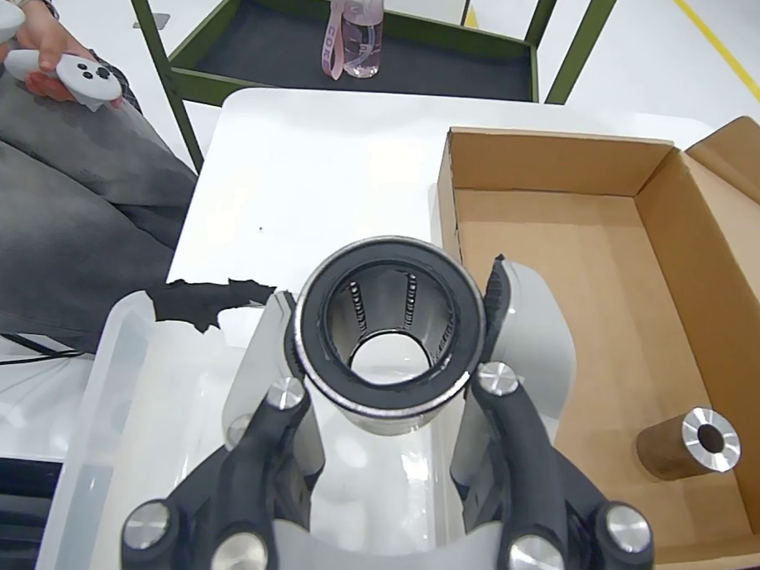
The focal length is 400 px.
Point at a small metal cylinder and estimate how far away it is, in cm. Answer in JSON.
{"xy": [693, 443], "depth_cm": 23.1}
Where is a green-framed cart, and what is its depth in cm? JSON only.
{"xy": [263, 36], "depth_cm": 81.1}
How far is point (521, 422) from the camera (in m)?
0.080
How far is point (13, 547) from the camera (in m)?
0.461
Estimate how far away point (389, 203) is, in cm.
37.8
